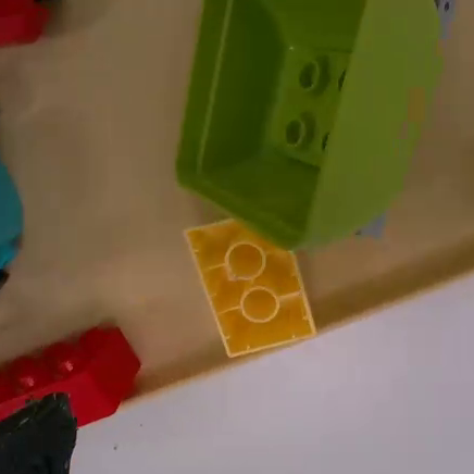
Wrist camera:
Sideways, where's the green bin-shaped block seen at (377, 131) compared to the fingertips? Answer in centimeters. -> right: 2.2 centimeters
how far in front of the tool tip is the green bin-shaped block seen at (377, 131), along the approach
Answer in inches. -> 1.2 inches
